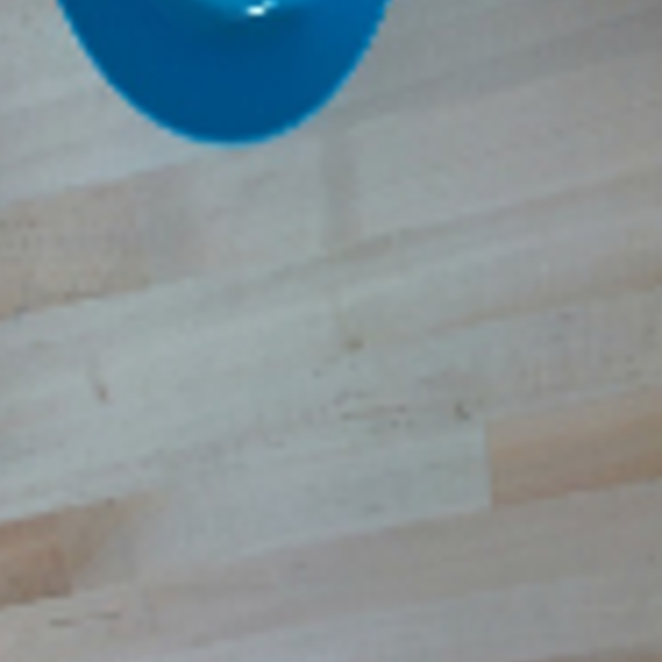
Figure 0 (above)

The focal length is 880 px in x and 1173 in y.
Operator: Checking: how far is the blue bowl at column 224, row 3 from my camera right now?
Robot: Looks like 316mm.
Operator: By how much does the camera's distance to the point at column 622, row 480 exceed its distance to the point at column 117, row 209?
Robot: Looks like 54mm.
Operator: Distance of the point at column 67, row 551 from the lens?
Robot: About 402mm from the camera.
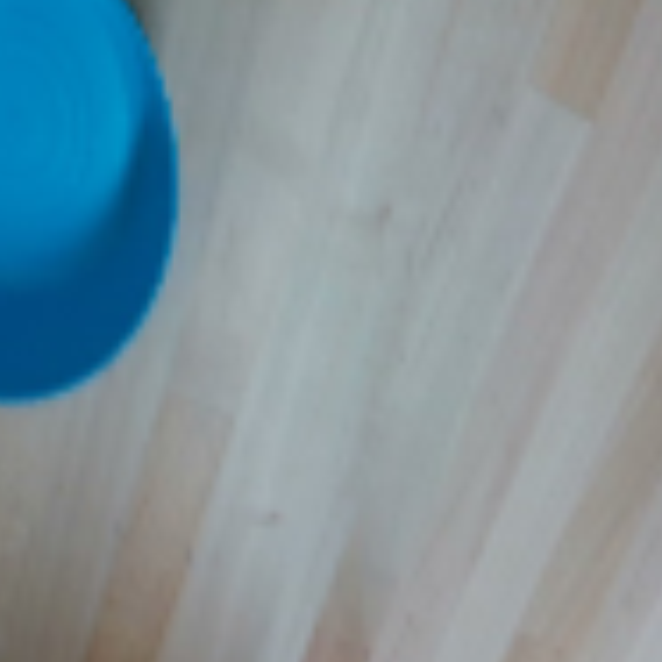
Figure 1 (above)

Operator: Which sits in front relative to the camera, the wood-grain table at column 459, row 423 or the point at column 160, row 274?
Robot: The point at column 160, row 274 is closest.
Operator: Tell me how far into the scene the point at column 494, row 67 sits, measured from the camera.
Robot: Roughly 338mm.
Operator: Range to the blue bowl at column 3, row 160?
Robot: Somewhere near 321mm.
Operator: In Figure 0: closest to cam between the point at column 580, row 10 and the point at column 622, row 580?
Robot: Pretty sure it's the point at column 580, row 10.
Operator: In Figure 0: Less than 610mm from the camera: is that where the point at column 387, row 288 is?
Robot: yes
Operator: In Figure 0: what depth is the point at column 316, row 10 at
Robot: Somewhere near 310mm.
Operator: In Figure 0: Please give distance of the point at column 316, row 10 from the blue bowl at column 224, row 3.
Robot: The distance is about 34mm.
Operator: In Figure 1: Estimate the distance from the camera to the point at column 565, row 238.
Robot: Looks like 368mm.
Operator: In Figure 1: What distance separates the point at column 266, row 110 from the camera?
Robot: About 331mm from the camera.
